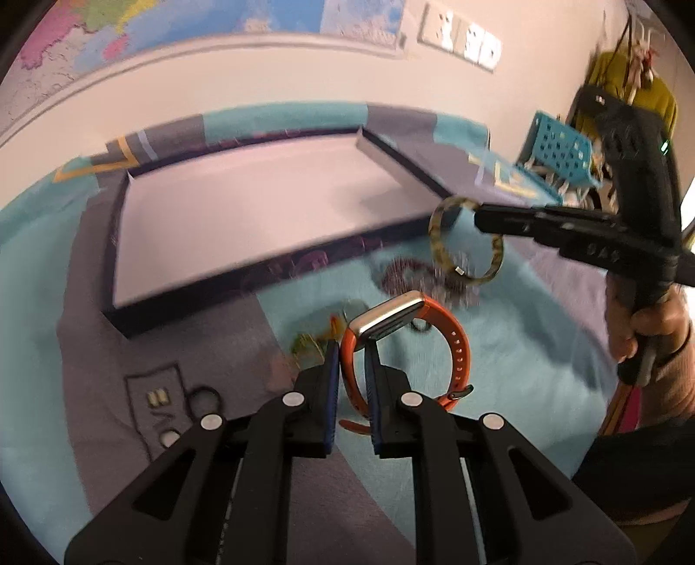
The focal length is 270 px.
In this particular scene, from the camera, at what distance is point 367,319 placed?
0.116m

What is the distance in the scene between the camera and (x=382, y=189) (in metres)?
0.269

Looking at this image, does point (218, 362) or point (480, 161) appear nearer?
point (218, 362)

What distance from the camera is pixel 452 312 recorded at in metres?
0.184

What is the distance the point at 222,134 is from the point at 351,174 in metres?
0.187

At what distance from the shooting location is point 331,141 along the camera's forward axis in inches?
12.07

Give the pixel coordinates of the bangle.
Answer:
(467, 239)

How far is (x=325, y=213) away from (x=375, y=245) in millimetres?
59

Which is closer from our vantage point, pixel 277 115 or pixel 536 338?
pixel 536 338

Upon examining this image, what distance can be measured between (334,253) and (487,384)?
13.7 cm

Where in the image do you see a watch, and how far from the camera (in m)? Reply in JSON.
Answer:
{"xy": [403, 343], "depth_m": 0.162}

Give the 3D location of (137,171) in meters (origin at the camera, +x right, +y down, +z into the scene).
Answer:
(-0.221, -0.114, 0.195)

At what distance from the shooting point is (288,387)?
0.435 feet

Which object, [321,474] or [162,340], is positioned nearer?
[321,474]

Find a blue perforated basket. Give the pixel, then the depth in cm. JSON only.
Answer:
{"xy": [560, 152], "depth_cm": 58.1}

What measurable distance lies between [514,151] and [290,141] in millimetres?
793

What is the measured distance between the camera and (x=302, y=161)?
0.921 feet

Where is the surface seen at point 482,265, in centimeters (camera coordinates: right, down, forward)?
(12.2, -1.4, 22.3)

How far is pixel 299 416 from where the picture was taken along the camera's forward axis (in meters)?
0.072

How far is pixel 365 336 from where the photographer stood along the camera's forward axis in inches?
4.57
